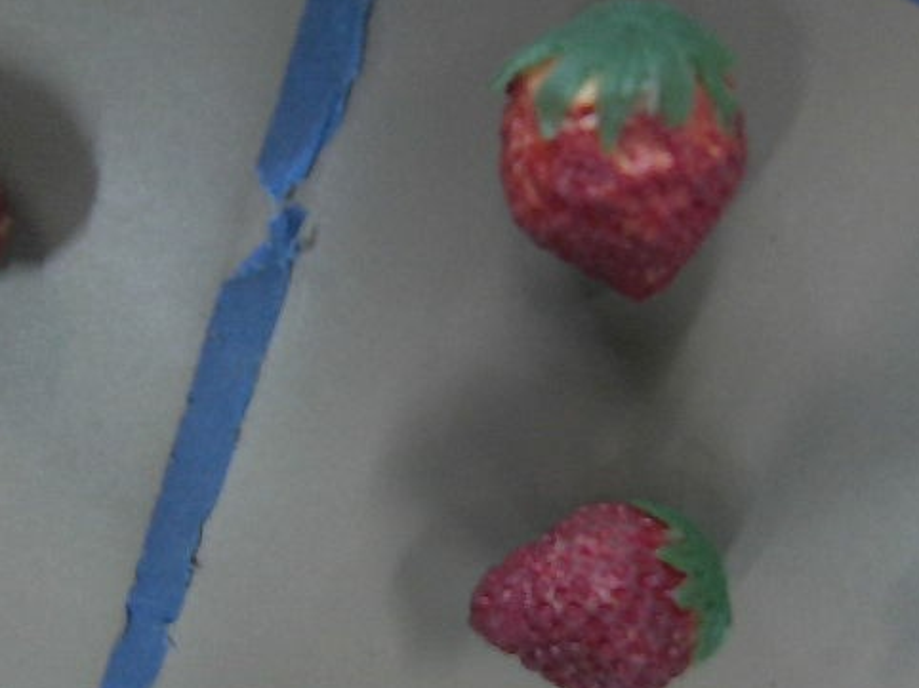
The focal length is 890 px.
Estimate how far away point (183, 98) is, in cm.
12.4
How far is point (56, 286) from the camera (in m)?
0.136
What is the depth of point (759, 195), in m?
0.127
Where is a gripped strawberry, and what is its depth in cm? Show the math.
Location: (607, 605)
Endpoints: (525, 663), (704, 539)
Apparent span = √((704 - 525)² + (663 - 539)²) = 218 px
Real span ≈ 3.3 cm
Distance = focal length × real span / apparent span = 890 × 3.3 / 218 = 13.5 cm
